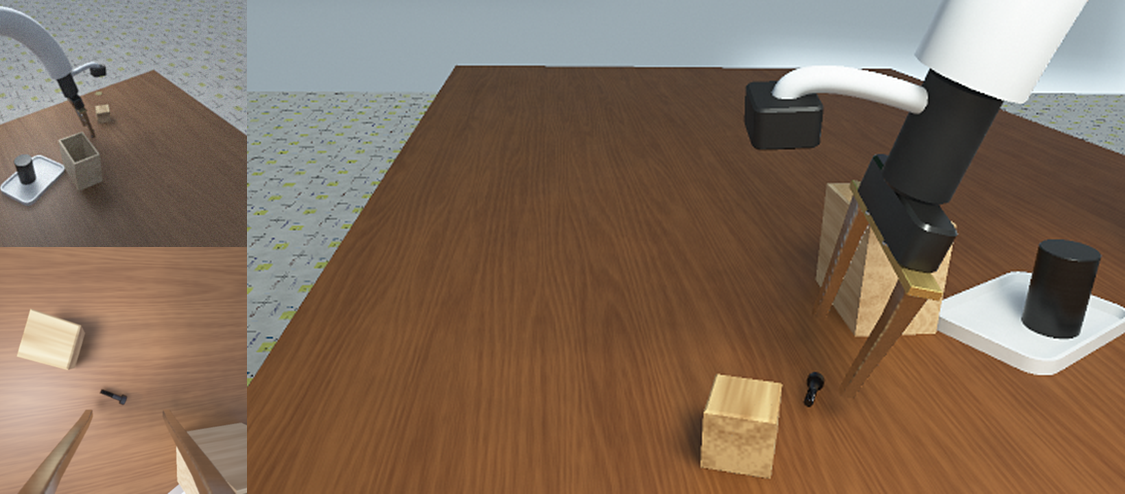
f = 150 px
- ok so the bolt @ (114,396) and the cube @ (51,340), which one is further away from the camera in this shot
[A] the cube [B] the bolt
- B
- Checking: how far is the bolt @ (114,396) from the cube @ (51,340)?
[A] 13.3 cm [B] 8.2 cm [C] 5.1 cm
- B
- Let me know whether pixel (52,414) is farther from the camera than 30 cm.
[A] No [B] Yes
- A
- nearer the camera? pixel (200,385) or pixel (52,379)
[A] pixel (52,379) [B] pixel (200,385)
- A
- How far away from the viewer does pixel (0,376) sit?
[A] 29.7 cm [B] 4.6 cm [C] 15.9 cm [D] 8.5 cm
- C
